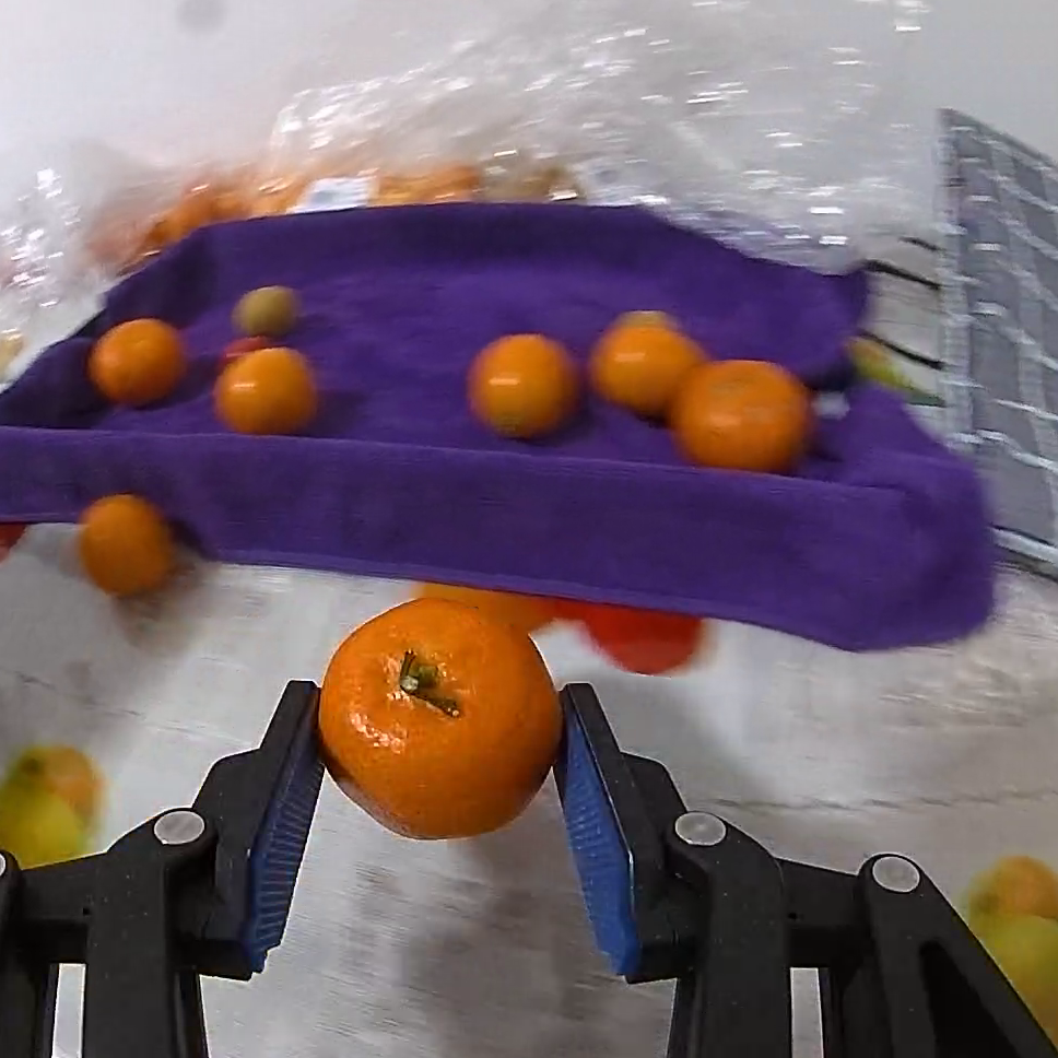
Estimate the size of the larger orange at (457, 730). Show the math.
True size: about 3.9 cm
Opposite edges: (329, 666), (545, 774)
Apparent size = sqrt((545 - 329)^2 + (774 - 666)^2) = 241 px
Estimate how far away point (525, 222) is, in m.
0.31
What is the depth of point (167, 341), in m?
0.27
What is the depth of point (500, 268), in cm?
32.0
